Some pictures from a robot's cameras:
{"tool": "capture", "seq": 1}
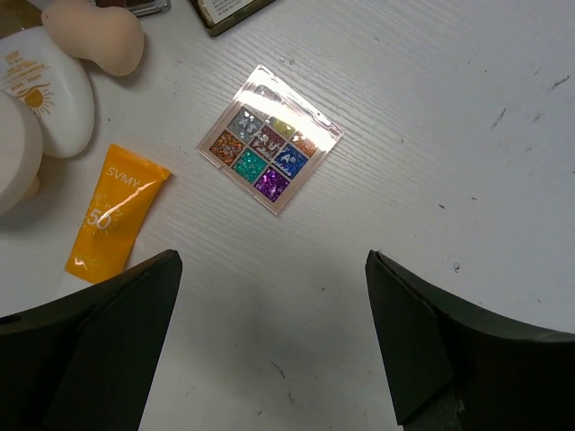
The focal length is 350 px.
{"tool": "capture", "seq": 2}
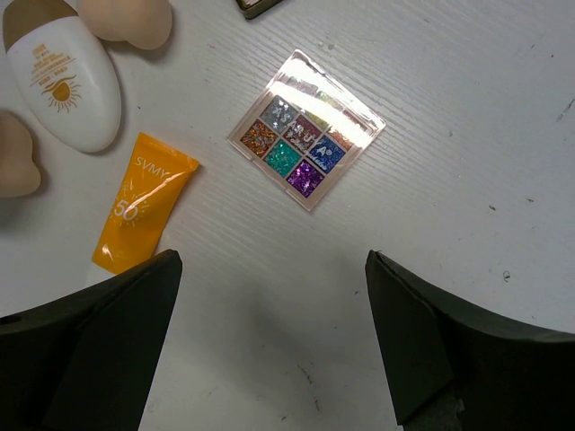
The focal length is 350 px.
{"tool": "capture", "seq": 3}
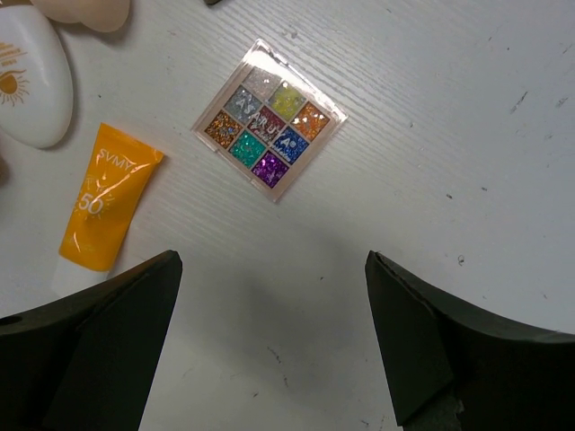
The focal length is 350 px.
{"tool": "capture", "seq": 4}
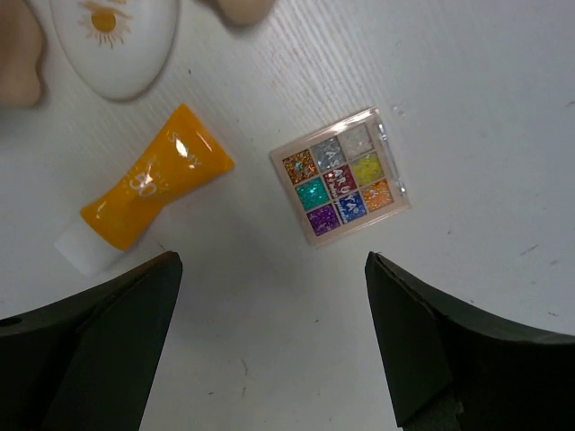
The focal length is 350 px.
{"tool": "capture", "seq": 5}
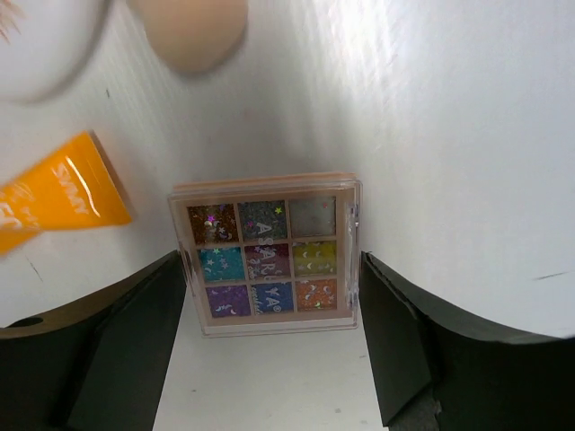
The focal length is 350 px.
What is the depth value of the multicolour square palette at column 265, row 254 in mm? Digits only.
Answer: 138
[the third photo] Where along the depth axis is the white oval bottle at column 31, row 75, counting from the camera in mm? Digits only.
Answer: 205
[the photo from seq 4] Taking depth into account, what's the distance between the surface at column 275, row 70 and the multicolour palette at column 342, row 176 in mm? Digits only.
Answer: 76
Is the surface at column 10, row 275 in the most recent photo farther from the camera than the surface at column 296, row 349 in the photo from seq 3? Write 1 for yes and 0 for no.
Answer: 0
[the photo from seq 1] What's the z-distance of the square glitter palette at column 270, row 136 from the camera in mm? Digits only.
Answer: 235
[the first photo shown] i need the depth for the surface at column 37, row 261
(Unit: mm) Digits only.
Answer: 252
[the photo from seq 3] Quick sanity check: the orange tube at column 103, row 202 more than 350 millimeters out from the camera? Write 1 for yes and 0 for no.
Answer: 0
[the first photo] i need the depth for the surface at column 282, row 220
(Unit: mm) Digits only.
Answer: 242
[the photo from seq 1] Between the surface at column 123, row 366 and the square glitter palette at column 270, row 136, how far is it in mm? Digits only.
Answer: 171
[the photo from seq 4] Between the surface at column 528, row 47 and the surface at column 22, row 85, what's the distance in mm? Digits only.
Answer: 290
